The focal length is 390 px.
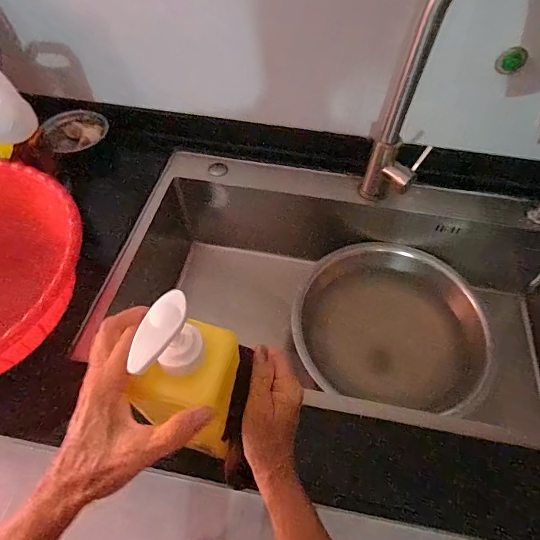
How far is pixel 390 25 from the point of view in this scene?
58.1cm

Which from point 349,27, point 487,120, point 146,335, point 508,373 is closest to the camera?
point 146,335

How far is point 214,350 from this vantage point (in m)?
0.30

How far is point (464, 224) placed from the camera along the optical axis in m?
0.76

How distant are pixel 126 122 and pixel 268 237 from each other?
1.156 ft

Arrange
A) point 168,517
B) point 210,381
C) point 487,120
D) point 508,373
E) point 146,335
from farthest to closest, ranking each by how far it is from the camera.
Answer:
point 168,517
point 508,373
point 487,120
point 210,381
point 146,335

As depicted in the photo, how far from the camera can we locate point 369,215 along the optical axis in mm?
775

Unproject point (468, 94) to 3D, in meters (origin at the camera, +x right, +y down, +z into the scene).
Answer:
(0.335, -0.296, 0.647)

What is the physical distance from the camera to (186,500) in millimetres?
1108

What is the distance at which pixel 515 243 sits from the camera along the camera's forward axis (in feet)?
2.43

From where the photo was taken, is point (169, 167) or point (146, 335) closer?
point (146, 335)

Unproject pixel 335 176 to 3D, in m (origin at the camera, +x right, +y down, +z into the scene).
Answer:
(0.129, -0.185, 0.760)

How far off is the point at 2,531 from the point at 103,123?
70.0cm

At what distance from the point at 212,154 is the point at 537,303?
2.288ft

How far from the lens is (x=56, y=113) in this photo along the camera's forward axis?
0.76 metres

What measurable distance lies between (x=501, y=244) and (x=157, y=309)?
72.9cm

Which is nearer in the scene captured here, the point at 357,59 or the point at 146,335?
the point at 146,335

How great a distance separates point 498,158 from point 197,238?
0.58 meters

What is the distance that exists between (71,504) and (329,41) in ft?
2.22

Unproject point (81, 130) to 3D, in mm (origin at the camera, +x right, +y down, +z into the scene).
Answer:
(-364, -271, 751)

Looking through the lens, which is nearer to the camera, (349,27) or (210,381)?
(210,381)

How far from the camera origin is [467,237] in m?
0.77

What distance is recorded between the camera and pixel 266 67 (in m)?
0.67
